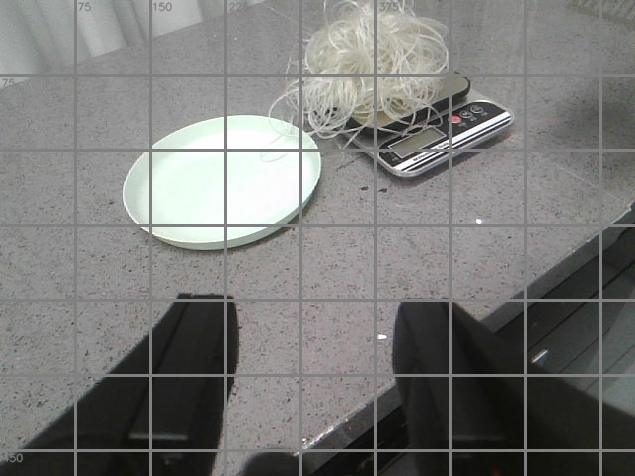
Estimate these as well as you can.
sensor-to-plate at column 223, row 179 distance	46.8 centimetres.
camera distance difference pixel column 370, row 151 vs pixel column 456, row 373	36.5 centimetres.
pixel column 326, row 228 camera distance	41.5 centimetres.
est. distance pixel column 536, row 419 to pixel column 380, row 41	41.8 centimetres.
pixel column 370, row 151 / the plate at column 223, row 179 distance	14.3 centimetres.
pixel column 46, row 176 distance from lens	50.5 centimetres.
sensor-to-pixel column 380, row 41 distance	44.3 centimetres.
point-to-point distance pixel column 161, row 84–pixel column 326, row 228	34.6 centimetres.
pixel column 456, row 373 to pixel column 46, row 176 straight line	52.0 centimetres.
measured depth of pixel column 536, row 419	6.9 centimetres.
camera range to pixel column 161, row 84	62.7 centimetres.
